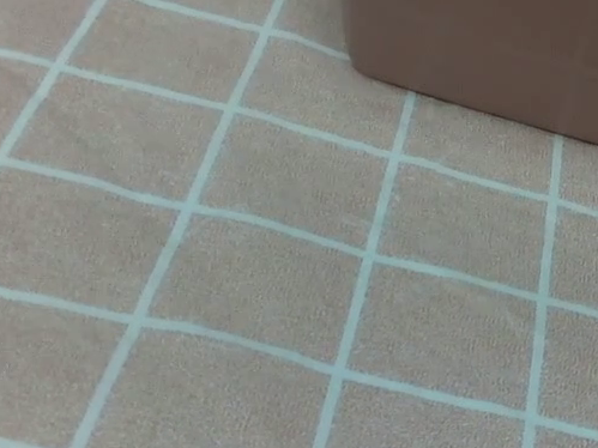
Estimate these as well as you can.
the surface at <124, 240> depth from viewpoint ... 10.6 in
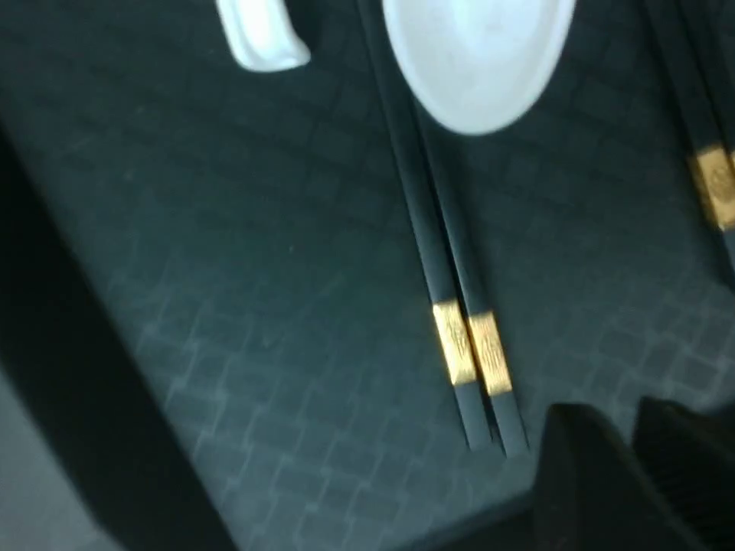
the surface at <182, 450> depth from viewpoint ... 6.6 in
